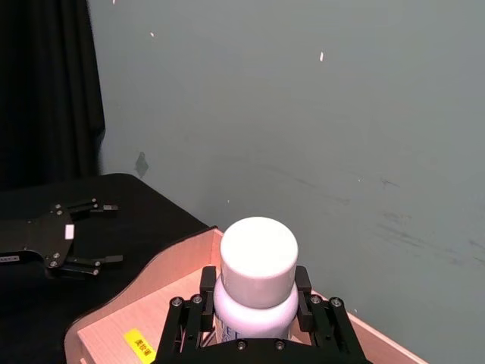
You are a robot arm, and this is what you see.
Q: Not the length, the width: how wide is the cap @ x=258, y=246?
A: Approximately 31 millimetres
